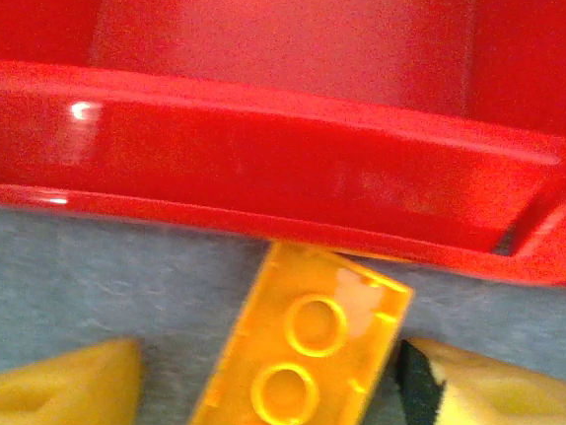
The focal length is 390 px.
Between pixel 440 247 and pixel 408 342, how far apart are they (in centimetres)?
3.6

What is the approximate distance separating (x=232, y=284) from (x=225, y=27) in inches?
2.66

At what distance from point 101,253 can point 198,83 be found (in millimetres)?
61

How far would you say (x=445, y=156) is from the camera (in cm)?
5.6

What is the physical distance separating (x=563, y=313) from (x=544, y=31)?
0.067m

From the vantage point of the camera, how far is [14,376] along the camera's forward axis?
0.232 feet

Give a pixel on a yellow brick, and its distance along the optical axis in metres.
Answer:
[301,364], 0.082 metres

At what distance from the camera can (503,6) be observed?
89mm

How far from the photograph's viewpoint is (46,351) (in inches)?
3.67

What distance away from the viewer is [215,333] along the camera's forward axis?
95 mm

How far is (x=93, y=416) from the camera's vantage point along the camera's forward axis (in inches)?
2.79

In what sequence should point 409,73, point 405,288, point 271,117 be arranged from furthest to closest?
point 409,73 → point 405,288 → point 271,117

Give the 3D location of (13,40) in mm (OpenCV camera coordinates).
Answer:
(-51, -32, 70)

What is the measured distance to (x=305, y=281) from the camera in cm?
8.3

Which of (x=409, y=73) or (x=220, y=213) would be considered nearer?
(x=220, y=213)

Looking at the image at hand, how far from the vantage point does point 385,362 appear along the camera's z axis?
0.096 m

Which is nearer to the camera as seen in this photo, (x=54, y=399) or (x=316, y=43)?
(x=54, y=399)

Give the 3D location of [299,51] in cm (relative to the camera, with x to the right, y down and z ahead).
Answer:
(0.4, -4.2, 10.2)
